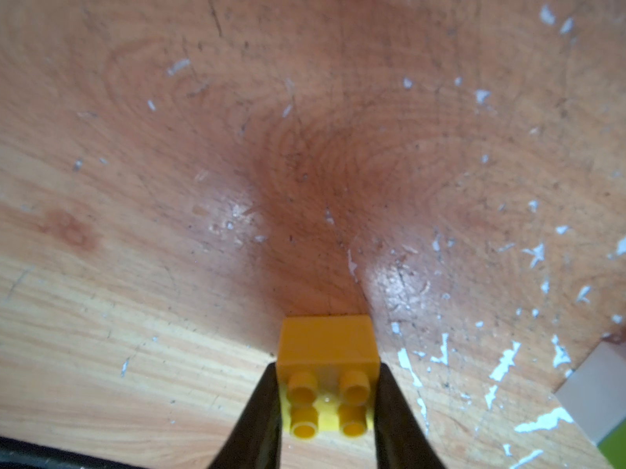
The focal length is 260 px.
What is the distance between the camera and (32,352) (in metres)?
0.107

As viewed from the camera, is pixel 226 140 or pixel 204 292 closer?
pixel 226 140

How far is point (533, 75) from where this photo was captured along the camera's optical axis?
2.55 inches

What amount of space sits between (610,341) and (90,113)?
0.639ft

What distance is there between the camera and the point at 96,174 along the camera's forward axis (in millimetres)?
78

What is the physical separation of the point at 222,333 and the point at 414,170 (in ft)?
0.284

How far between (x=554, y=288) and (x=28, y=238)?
0.177 meters

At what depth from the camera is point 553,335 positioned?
10.0 centimetres

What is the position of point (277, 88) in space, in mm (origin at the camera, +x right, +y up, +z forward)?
(-9, 35, 68)

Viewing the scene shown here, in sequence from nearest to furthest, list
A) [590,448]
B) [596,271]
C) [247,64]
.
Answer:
[247,64]
[596,271]
[590,448]

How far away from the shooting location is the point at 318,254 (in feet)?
0.287

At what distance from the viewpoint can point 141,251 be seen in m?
0.088

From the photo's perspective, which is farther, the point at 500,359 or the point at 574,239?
the point at 500,359

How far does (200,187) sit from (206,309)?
4.3 centimetres

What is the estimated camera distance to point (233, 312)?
9.8 cm

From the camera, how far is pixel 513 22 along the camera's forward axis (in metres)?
0.060

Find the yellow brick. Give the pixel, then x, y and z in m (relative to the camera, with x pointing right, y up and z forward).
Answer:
(326,341), at (0.005, -0.033, 0.087)

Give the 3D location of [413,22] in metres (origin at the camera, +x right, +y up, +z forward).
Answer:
(0.024, 0.048, 0.061)
